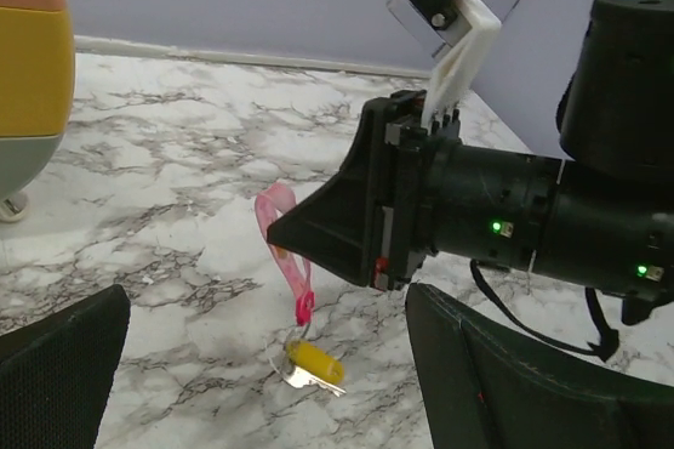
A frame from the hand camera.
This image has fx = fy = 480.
<question>After a 26 cm push forward along its pointing axis, is the end effector still shy of the pink strap? Reply YES or NO.</question>
<answer>NO</answer>
